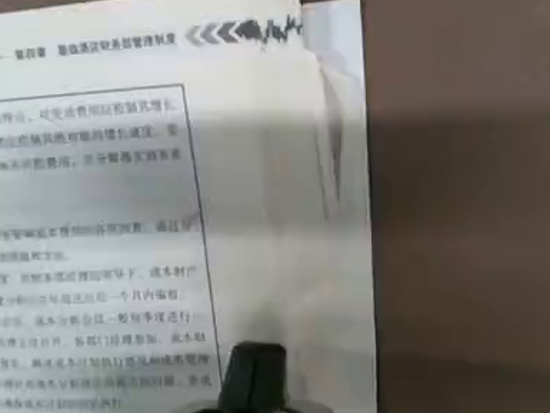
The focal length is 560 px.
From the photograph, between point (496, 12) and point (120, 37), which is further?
point (120, 37)

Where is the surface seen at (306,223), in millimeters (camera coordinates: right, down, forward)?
(9, 5, 155)

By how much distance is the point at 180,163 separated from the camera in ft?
0.51

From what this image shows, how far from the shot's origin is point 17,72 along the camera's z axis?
0.527ft

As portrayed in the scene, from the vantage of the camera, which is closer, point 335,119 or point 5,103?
point 335,119

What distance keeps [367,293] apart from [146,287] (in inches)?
2.59

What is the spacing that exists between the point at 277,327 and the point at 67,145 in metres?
0.08

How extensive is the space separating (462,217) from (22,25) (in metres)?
0.13

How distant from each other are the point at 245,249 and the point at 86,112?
6.0 centimetres

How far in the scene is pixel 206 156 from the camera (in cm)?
15.5

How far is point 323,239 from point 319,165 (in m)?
0.02

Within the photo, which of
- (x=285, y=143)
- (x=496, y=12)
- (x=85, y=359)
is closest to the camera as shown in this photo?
(x=496, y=12)

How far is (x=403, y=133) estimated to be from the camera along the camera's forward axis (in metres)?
0.14

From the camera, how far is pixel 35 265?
0.572ft

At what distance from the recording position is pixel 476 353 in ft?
0.48

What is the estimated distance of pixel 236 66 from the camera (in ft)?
0.48

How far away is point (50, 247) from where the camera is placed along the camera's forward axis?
6.77 inches

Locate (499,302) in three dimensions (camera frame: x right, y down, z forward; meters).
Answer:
(0.057, 0.024, 0.140)

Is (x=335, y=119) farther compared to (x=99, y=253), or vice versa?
(x=99, y=253)

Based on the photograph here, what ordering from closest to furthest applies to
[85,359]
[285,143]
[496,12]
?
[496,12]
[285,143]
[85,359]

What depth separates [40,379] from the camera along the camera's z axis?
0.18 meters

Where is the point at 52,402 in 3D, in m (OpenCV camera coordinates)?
(-0.071, 0.062, 0.182)
